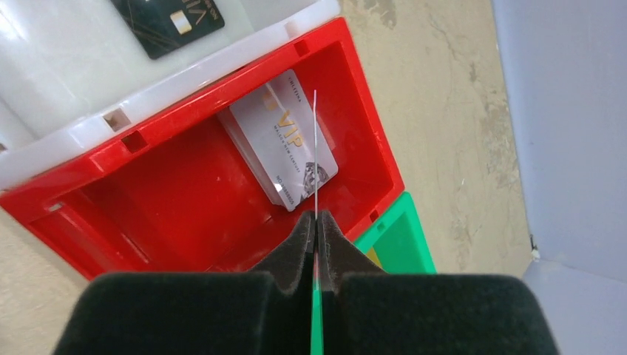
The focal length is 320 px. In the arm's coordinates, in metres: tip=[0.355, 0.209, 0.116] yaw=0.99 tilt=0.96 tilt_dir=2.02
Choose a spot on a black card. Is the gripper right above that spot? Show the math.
Black card: pixel (168, 22)
Spot straight below the gripper: (232, 190)
Offset right in the image ≈ -0.040 m
Offset up in the image ≈ 0.105 m
Image right, in the arm's axes = (cos(yaw), sin(yaw)) = (cos(0.99), sin(0.99)) = (0.549, 0.836)
Image up, in the arm's axes = (-sin(yaw), cos(yaw)) = (-0.836, 0.549)
Move = offset right · image right + offset up · image up = -0.040 · (0.549, 0.836) + 0.105 · (-0.836, 0.549) = (-0.110, 0.024) m
Goal = tip + move = (0.355, 0.209) + (-0.110, 0.024) = (0.245, 0.233) m
Length of the move = √((-0.110)² + 0.024²) = 0.113 m
Lined up (within 0.02 m)? 0.113 ≥ 0.02, so no
